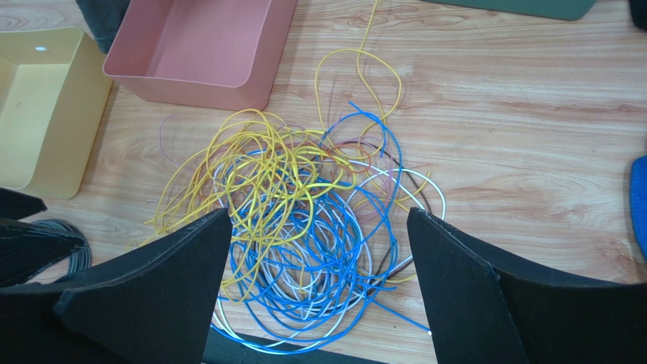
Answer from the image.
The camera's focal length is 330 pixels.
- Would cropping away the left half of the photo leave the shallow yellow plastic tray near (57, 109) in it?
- No.
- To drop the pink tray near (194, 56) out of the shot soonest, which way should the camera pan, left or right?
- Right.
